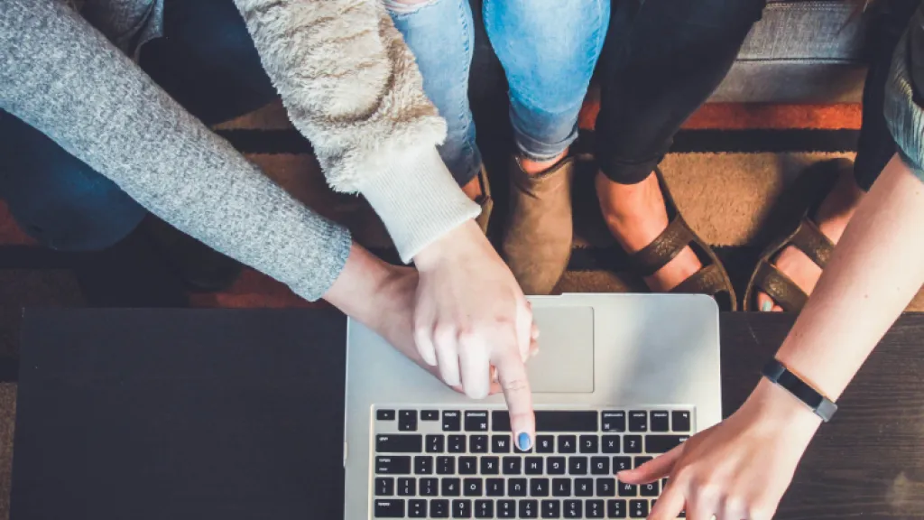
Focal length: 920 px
The cream ribbed cuff is approximately 3.3 in in width.
The brown suede boot at <539, 226> measures 3.2 in across.
The cream ribbed cuff appears at a camera distance of 28.6 in.
Comparing the laptop at <579, 416> and the spacebar key at <551, 420>, the one that measures more along its longest axis is the laptop.
Measured along its longest side, the laptop keyboard is about 10.7 in.
